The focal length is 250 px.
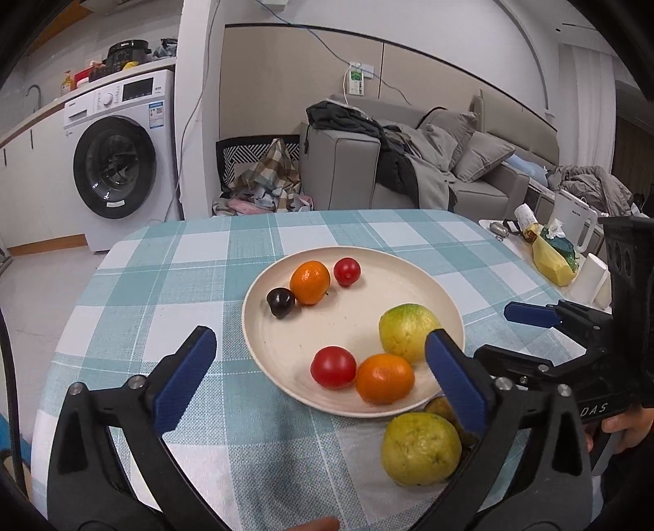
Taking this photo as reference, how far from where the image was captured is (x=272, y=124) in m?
1.41

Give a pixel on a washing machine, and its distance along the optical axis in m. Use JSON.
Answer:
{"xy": [119, 159], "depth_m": 0.911}

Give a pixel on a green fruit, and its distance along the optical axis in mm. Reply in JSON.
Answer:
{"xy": [421, 449], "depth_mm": 95}

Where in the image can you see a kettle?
(572,221)

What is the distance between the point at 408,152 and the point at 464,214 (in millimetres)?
439

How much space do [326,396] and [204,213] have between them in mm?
1139

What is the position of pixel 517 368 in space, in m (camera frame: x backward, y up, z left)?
(-0.101, -0.066, -0.115)

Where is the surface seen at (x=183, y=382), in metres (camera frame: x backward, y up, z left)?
(-0.075, -0.047, 0.051)

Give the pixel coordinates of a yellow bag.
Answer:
[552,262]

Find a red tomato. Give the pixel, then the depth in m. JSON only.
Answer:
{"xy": [333, 367], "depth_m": 0.156}

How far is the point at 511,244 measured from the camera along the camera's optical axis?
619 mm

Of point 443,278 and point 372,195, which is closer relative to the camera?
point 443,278

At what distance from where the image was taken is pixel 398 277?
0.908 feet

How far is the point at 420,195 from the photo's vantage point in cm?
99.1

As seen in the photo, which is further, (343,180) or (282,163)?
(282,163)

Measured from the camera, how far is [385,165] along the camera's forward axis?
37.01 inches

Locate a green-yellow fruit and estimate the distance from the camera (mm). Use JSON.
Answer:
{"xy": [407, 333], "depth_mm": 163}

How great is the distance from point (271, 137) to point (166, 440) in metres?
1.58

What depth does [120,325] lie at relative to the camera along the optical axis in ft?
0.62

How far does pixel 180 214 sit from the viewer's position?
3.473 ft

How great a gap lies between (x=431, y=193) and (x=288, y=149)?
0.94 metres

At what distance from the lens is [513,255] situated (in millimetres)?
374

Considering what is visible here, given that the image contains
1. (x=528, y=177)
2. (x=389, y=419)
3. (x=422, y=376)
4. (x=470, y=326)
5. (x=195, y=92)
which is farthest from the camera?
(x=528, y=177)
